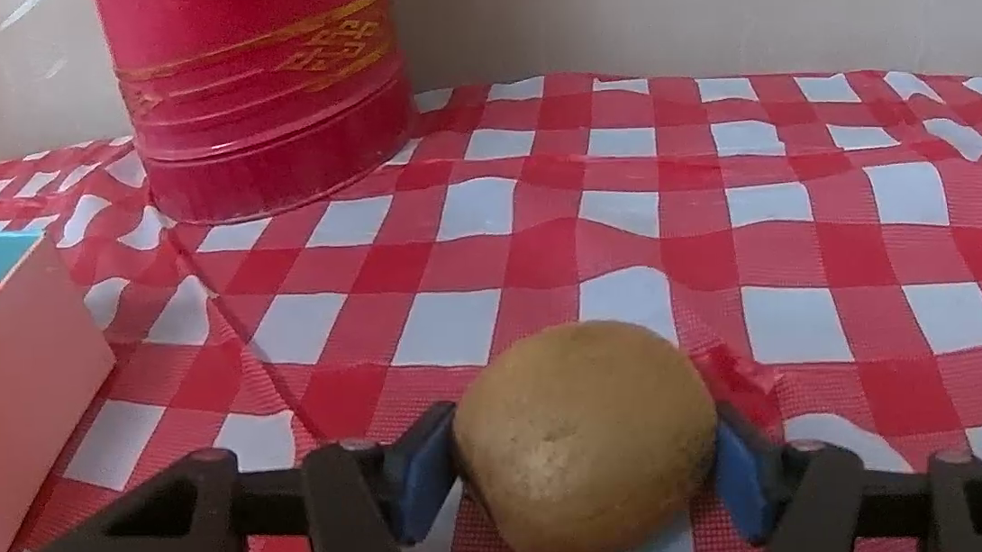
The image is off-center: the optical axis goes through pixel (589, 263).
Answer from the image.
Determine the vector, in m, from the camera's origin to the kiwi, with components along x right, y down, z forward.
(0.001, 0.033, 0.123)
